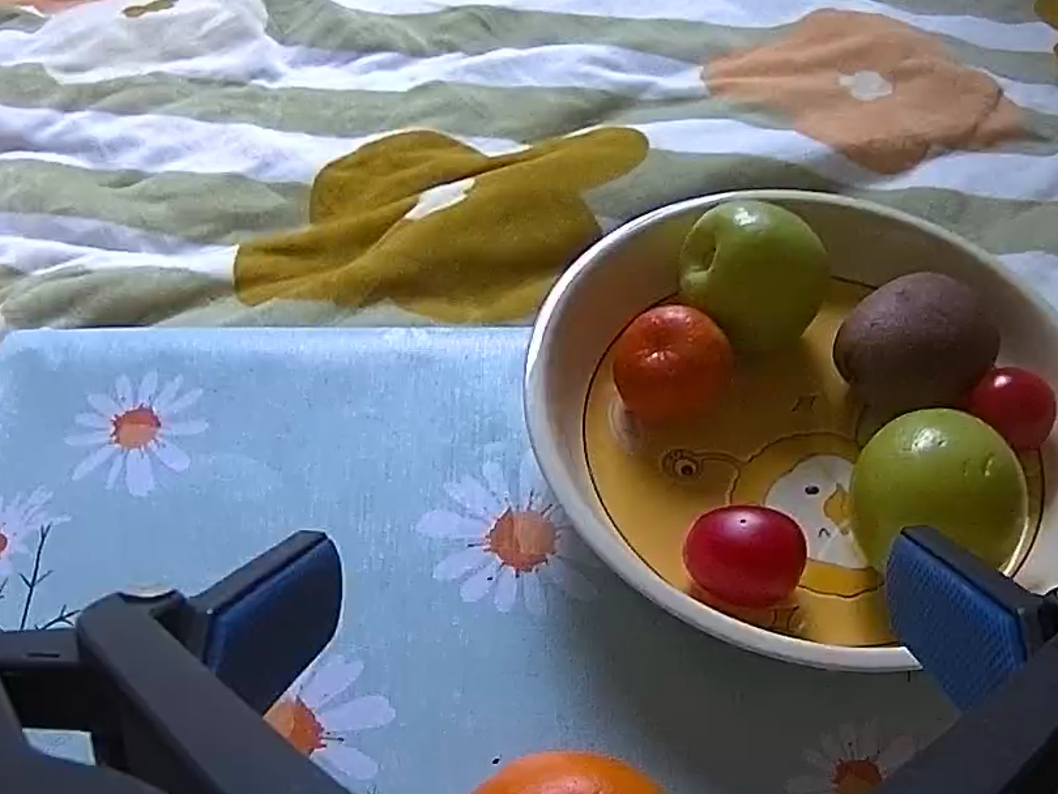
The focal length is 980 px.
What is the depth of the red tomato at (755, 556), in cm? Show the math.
Actual size ≈ 3.5 cm
Endpoints: (683, 556), (806, 556)
Size in pixels = 806 − 683 = 123 px
Depth = focal length × actual size / size in pixels = 980 × 3.5 / 123 = 27.9 cm
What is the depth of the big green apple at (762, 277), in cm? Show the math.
Actual size ≈ 5.2 cm
Endpoints: (699, 219), (810, 322)
Size in pixels = √((810 − 699)² + (322 − 219)²) = 151 px
Depth = focal length × actual size / size in pixels = 980 × 5.2 / 151 = 33.7 cm
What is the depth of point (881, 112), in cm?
80.5
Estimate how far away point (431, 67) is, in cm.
83.6
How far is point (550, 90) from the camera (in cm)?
81.3
